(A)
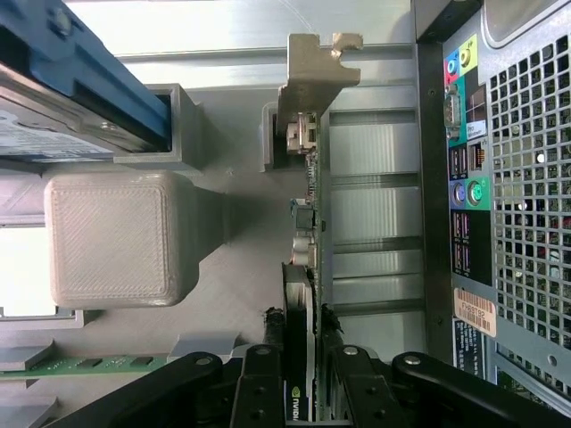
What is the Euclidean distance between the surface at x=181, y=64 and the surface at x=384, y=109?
It comes to 12.8 centimeters.
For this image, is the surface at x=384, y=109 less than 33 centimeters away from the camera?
Yes.
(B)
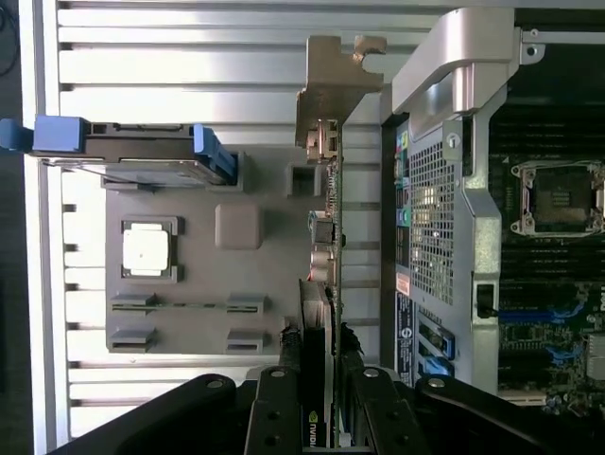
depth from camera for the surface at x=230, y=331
It's roughly 37.2 centimeters from the lens.
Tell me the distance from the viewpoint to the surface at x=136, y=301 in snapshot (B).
Roughly 34.6 centimeters from the viewpoint.
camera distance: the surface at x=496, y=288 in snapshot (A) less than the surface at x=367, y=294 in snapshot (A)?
Yes.
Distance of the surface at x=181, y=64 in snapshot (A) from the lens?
Somewhere near 21.4 centimeters.
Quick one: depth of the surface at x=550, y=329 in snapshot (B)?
Its depth is about 37.2 centimeters.
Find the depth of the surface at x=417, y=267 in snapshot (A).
22.2 centimeters or so.
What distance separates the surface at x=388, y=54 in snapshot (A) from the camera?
21.7 centimeters from the camera.
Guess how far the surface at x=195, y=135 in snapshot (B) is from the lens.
That's 21.1 centimeters.
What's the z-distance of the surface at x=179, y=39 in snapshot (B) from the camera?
I'd estimate 37.2 centimeters.
